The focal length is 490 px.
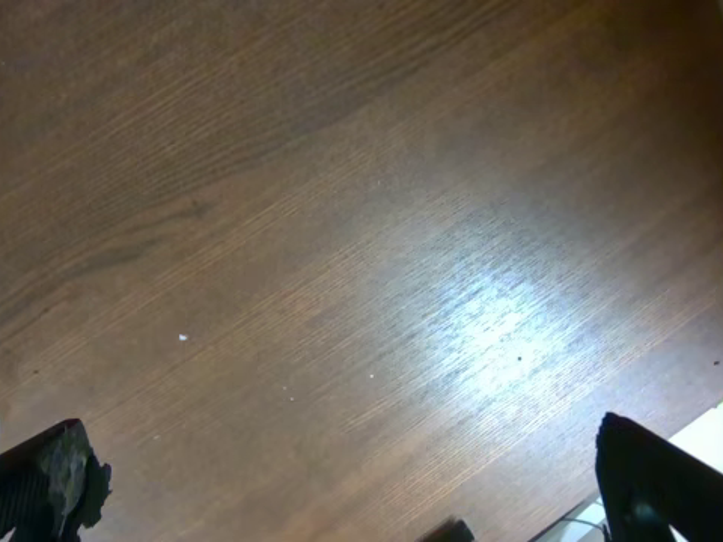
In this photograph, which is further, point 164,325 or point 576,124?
point 576,124

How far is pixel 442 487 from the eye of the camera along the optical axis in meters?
0.388

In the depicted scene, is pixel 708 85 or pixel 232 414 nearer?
pixel 232 414

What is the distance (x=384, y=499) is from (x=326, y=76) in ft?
1.011

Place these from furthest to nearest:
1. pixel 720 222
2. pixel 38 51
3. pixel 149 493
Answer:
pixel 720 222 → pixel 149 493 → pixel 38 51

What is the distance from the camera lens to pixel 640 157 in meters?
0.371

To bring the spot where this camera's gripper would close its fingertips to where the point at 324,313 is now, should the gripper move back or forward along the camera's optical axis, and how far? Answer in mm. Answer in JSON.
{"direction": "forward", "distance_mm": 237}

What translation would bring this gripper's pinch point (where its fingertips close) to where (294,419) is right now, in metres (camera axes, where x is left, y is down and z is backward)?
(0.040, 0.070, -0.248)

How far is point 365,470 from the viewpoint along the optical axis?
1.203 ft

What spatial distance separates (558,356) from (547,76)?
0.206 metres

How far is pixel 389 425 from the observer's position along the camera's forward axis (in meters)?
0.364

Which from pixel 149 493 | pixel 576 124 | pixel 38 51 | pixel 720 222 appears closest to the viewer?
pixel 38 51

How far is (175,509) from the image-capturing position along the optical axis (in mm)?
334

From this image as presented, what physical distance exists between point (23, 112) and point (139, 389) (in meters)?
0.180

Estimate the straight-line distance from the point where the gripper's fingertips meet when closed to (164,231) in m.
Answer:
0.236

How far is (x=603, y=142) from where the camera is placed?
361 mm

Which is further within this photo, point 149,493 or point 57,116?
point 149,493

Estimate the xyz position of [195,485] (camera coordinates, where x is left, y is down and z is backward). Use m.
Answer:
(0.117, 0.150, -0.334)

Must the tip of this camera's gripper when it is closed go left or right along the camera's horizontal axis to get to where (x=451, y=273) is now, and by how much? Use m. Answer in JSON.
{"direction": "right", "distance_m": 0.070}

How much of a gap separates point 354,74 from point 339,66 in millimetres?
10

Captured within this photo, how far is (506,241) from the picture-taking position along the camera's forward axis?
35.7 cm

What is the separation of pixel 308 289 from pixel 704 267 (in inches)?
12.60

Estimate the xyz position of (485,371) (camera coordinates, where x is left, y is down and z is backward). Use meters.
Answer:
(-0.093, 0.075, -0.375)

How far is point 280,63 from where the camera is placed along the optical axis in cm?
29.1

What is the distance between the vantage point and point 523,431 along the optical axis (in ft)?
1.302

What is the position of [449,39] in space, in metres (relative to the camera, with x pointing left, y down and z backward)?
(-0.056, -0.148, -0.315)

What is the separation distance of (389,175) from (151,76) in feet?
0.513
